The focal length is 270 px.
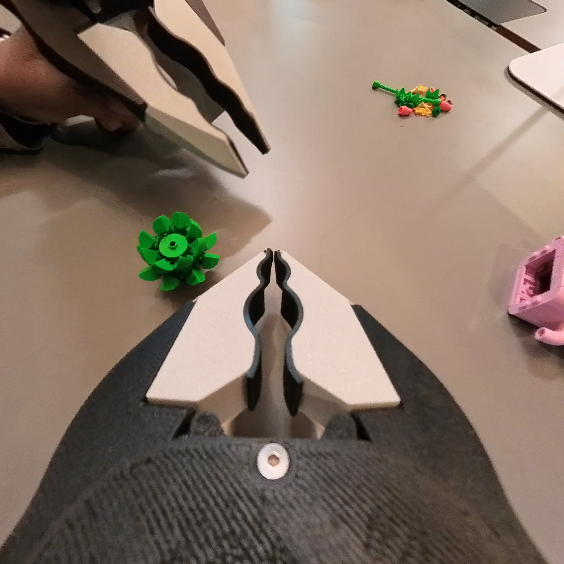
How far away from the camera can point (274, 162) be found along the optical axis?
225mm

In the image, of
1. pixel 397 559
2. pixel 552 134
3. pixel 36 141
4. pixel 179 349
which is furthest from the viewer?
pixel 552 134

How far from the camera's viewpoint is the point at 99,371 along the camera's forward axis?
15.1 centimetres

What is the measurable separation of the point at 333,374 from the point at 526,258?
0.644 feet

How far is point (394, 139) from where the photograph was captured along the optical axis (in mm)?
245

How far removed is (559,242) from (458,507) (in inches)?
7.60

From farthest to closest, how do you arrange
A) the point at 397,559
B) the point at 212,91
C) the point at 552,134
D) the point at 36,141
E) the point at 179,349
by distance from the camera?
the point at 552,134
the point at 36,141
the point at 212,91
the point at 179,349
the point at 397,559

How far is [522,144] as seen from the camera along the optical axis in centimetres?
24.9

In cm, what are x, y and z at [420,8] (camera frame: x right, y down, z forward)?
(18.3, -36.5, 35.4)

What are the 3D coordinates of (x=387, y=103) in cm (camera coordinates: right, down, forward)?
(10.5, -17.9, 26.6)

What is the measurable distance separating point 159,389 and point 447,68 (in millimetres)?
411

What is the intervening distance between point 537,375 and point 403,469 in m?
0.171

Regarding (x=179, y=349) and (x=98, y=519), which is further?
(x=179, y=349)

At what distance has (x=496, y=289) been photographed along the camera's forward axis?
18.6cm

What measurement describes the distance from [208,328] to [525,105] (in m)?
0.383

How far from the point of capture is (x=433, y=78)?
0.945ft

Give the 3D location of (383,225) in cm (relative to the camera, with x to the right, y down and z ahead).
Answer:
(7.6, -4.3, 20.4)

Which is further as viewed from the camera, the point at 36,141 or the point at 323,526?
the point at 36,141

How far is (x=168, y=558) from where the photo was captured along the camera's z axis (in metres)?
0.040

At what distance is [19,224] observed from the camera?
18.8 centimetres

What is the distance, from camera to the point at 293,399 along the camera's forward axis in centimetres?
7.8

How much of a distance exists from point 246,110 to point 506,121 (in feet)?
0.865

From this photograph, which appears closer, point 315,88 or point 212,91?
point 212,91
